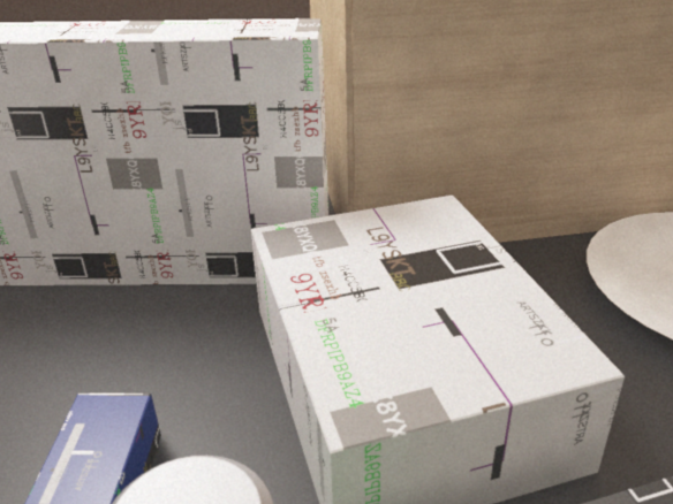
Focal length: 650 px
The box at <424, 367> and the point at <114, 321>: which of them is farther from the lens?
the point at <114, 321>

Given the point at <633, 388> and the point at <51, 251>, return the one farther from the camera.
the point at <51, 251>

Could you work out the distance between the point at <51, 251> and the box at <424, 367> in centimetres?
about 32.6 cm

